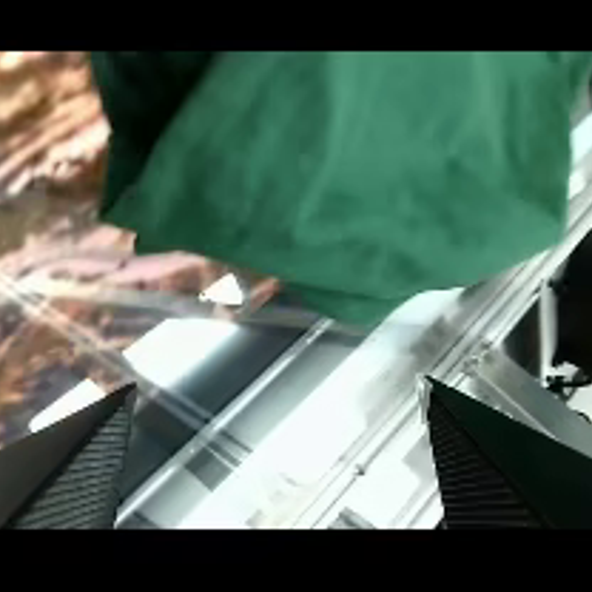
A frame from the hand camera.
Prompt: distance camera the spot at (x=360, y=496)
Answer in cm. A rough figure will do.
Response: About 53 cm

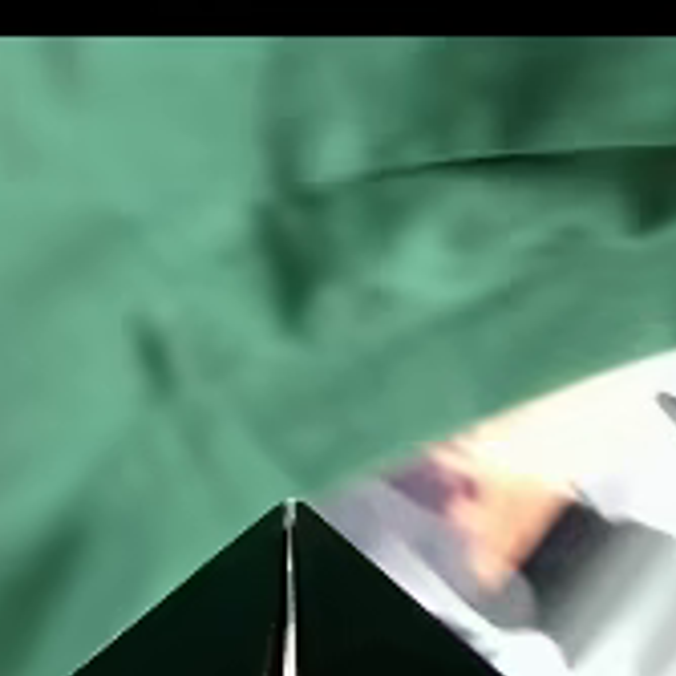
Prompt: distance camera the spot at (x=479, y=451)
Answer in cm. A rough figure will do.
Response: About 35 cm

